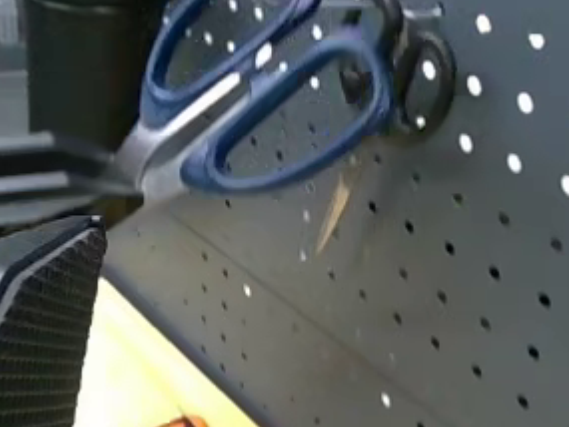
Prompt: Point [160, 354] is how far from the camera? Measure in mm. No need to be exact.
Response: That's 561 millimetres.

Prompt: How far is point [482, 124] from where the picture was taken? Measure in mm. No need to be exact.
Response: Looks like 289 millimetres.

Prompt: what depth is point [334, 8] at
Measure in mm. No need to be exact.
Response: Somewhere near 317 millimetres.

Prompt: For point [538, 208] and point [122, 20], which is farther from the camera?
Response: Farther: point [122, 20]

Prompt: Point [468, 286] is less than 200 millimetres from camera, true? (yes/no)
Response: no

